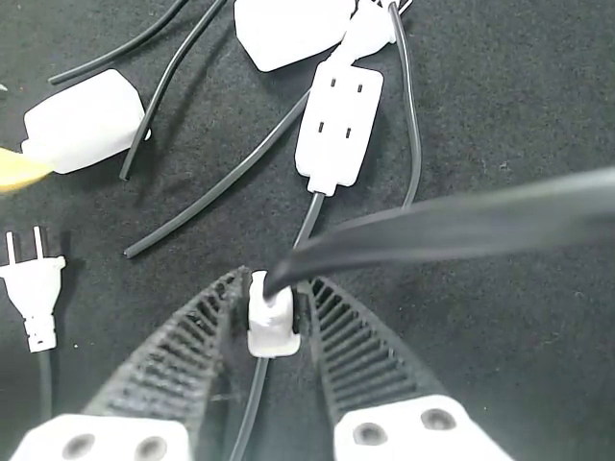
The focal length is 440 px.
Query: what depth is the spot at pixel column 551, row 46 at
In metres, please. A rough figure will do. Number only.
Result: 0.21
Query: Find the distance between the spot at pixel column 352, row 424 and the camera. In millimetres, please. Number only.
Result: 76
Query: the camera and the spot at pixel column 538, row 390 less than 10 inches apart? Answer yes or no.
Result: yes
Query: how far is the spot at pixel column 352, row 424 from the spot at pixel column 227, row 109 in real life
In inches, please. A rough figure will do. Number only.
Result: 7
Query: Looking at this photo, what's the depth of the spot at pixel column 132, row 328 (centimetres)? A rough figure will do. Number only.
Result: 19
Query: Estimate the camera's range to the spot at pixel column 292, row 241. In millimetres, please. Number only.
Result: 193
